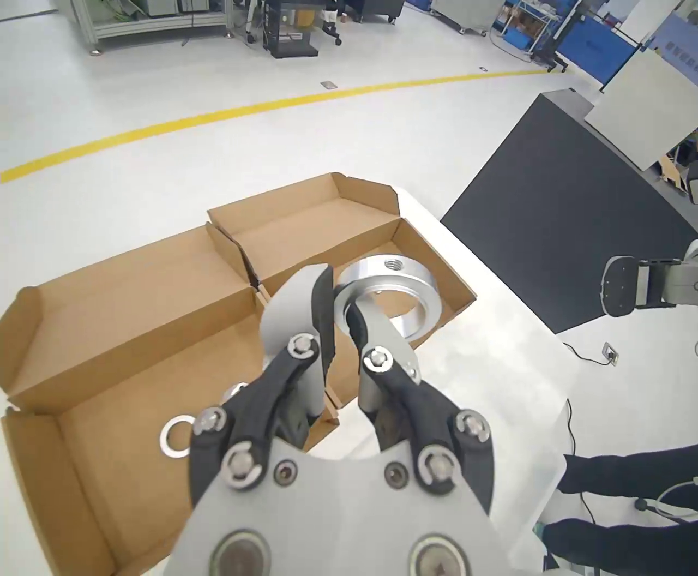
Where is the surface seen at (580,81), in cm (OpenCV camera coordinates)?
(473.9, -414.8, 456.6)

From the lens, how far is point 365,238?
0.498m

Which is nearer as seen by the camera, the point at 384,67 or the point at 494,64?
the point at 384,67

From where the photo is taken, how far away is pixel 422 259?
1.725 ft

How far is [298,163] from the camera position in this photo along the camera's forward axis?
171.7 centimetres

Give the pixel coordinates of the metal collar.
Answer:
[389,295]

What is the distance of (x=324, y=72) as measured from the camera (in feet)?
7.708

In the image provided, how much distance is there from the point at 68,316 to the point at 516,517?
75.8 cm

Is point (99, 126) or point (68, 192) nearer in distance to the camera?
point (68, 192)

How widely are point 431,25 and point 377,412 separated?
19.352 feet

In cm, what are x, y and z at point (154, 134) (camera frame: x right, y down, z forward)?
(-114.8, -96.9, 153.3)

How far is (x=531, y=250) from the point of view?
104.5cm

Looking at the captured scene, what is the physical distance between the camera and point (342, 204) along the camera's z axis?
2.003 feet

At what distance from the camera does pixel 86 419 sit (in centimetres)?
31.3

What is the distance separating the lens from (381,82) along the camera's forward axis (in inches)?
99.42

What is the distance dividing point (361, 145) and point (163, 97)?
1430 mm

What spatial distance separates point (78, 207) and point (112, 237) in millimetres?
265

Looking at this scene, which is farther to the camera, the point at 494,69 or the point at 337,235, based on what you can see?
the point at 494,69
